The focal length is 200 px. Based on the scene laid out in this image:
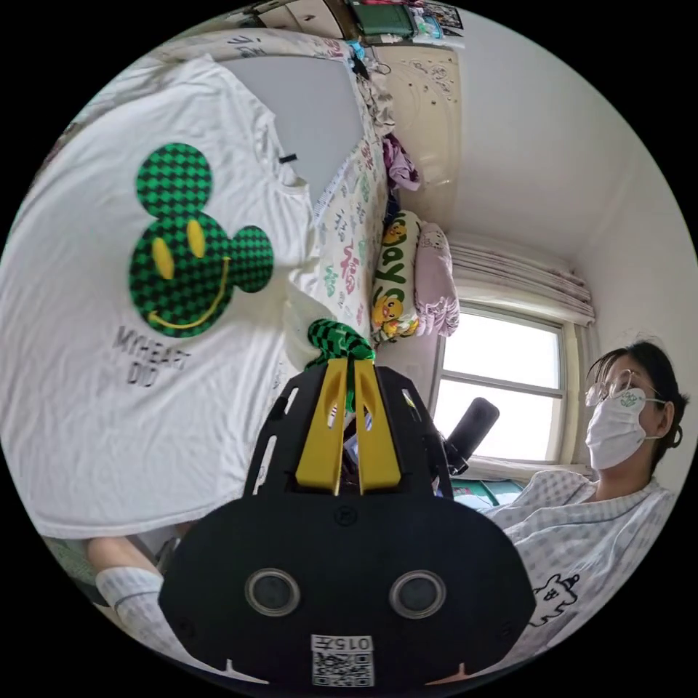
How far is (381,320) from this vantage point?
138.6 centimetres

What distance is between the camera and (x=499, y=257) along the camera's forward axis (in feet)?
5.65

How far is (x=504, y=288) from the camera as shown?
1.67m

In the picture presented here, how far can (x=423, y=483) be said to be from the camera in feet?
0.19

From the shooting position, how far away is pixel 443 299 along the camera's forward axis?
1154 mm

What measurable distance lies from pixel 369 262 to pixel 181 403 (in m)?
1.25

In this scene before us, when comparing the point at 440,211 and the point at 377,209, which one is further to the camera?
the point at 440,211

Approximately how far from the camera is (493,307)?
192.3cm

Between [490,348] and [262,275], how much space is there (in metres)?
2.29

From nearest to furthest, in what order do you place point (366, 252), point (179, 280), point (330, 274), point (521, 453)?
point (179, 280)
point (330, 274)
point (366, 252)
point (521, 453)

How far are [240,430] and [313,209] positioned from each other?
60.7cm

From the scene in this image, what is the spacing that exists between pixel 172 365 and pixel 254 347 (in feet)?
0.59

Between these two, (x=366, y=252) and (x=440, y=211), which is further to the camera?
(x=440, y=211)

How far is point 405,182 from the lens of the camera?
132.1 cm

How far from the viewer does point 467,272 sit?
5.924 feet

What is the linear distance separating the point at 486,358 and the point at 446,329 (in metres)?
0.86

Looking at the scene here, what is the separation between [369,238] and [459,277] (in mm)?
1203

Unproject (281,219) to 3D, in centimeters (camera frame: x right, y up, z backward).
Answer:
(-15.7, 30.1, -37.3)

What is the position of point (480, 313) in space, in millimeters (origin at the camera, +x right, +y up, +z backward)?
(1404, 472, -1966)

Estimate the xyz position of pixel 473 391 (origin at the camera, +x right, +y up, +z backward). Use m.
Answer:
(1.245, -0.357, -1.870)

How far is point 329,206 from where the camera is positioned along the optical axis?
22.96 inches

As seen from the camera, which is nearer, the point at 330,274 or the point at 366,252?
the point at 330,274

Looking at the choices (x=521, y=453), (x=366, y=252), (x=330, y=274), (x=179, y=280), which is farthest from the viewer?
(x=521, y=453)
